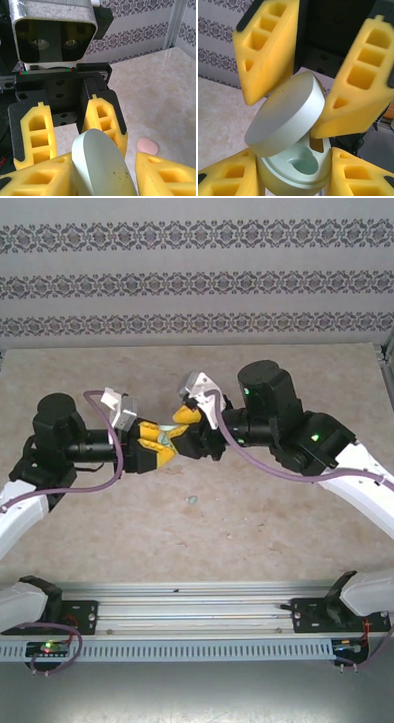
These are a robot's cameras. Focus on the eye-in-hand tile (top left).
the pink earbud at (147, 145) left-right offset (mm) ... 110 to the right
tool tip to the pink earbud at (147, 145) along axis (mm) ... 264
